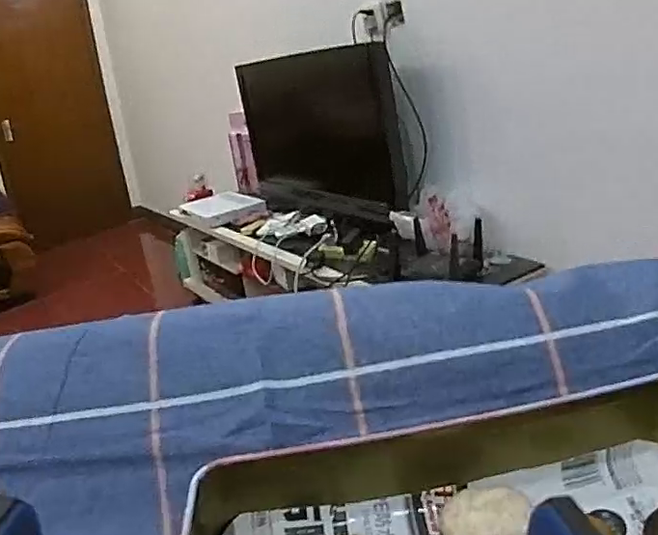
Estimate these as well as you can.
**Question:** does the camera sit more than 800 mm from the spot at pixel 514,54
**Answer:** yes

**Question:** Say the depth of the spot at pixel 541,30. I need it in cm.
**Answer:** 116.6 cm

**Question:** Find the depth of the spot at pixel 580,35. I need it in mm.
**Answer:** 1088 mm

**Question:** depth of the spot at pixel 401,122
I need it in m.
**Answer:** 1.608 m

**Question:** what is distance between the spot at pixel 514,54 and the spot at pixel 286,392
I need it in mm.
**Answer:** 1228 mm

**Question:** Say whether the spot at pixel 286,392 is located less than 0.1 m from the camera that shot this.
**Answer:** no

